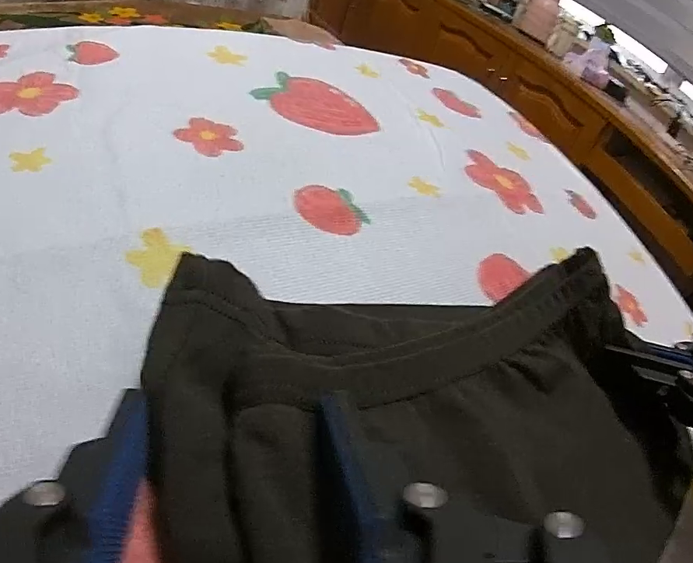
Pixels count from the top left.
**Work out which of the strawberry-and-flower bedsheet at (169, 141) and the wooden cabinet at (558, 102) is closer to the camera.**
The strawberry-and-flower bedsheet

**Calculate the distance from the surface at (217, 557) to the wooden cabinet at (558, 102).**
146.2 cm

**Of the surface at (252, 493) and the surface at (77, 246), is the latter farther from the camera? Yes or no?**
Yes

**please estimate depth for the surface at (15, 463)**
9.2 cm

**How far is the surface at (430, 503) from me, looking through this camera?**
7.8 cm

